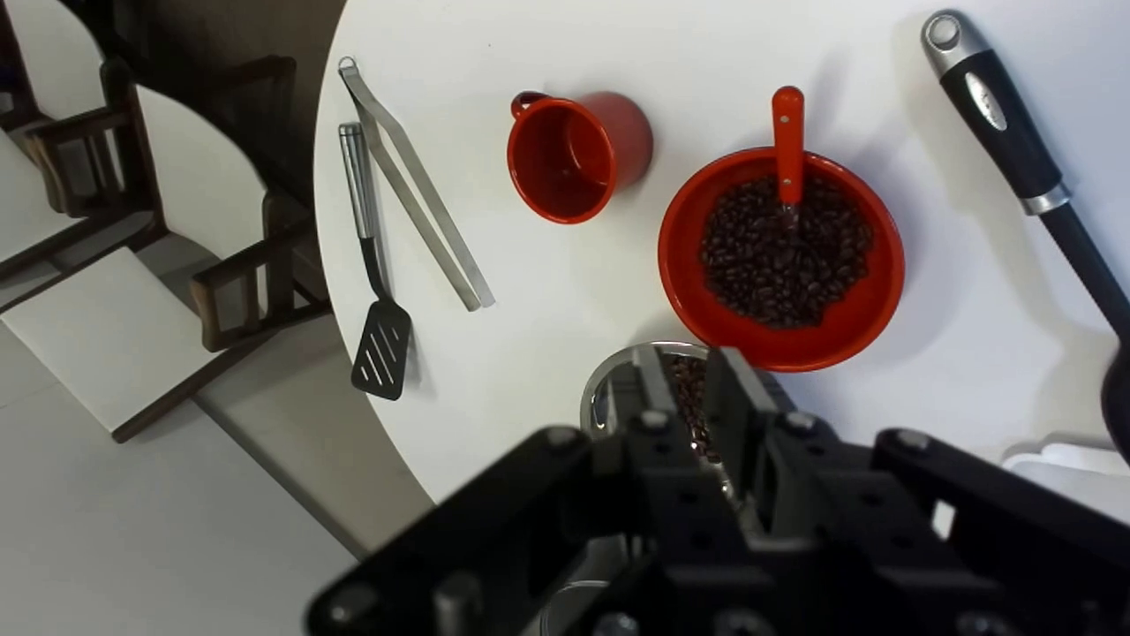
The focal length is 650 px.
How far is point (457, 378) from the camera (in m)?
0.779
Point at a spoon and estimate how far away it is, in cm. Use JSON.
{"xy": [967, 64], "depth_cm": 37.3}
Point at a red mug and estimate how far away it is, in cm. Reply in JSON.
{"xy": [578, 148], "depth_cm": 55.0}
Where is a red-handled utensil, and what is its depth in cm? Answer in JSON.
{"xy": [787, 98], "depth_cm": 38.0}
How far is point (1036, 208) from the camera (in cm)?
38.4
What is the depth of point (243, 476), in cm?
151.7
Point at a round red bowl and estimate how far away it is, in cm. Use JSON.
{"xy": [814, 347], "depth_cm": 49.8}
